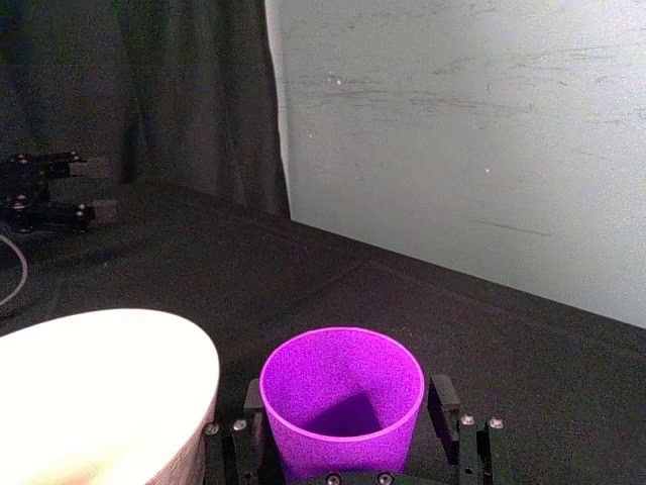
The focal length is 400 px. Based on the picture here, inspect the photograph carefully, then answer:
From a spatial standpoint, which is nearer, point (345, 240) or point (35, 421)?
point (35, 421)

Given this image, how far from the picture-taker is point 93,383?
0.216 meters

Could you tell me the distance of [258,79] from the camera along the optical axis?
0.872 m

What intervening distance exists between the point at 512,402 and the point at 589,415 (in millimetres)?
44

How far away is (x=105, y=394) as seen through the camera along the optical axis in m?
0.218

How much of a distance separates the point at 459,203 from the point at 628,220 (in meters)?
0.244

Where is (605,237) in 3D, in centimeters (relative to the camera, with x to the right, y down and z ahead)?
(41.0, -0.8, 57.1)

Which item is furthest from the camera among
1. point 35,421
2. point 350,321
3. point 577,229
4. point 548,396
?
point 577,229

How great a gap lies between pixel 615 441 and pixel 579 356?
0.241 ft

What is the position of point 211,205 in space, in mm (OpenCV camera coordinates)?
(-183, -62, 658)

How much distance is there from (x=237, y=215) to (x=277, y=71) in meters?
0.455

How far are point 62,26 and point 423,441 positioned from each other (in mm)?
845

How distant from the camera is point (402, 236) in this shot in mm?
815

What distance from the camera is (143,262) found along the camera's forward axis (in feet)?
1.520

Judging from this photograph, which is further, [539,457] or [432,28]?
[432,28]

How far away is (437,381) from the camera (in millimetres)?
152

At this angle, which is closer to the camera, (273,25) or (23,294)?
(23,294)

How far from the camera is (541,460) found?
0.215 m

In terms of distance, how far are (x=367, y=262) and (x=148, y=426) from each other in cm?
27.4

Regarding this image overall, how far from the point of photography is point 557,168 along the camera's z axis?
58.4cm

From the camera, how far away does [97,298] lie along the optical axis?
0.392 metres

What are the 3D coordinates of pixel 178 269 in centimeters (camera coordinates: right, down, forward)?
(-16.2, 2.9, 44.5)

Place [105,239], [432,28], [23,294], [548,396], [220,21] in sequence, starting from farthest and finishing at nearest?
[220,21] > [432,28] > [105,239] > [23,294] > [548,396]
